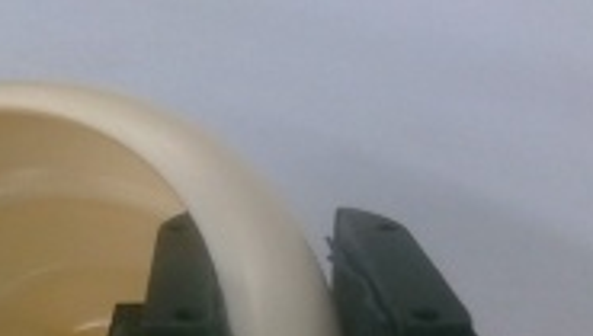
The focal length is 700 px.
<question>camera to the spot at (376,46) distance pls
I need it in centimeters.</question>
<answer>Close to 25.2 centimeters.</answer>
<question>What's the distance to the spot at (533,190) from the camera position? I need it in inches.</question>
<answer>Maybe 8.2 inches.</answer>
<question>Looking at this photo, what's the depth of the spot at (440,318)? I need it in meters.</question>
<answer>The camera is 0.073 meters from the spot at (440,318).</answer>
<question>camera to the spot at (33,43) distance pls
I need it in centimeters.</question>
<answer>It's 28.0 centimeters away.</answer>
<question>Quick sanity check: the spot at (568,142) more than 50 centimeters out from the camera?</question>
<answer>No.</answer>
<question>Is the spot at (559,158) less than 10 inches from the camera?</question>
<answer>Yes.</answer>
